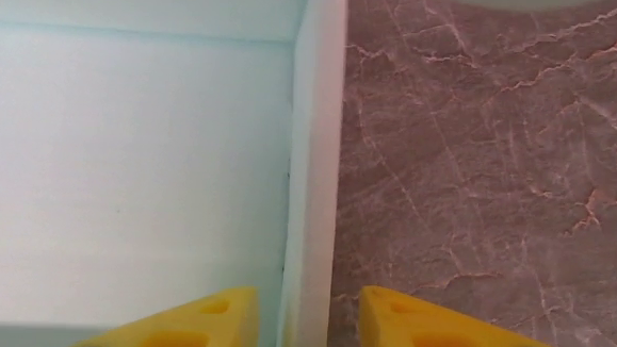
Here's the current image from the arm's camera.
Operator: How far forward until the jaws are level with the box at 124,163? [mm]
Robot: 30 mm
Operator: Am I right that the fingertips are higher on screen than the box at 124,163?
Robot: No
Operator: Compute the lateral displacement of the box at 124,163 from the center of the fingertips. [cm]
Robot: Left 5.0 cm
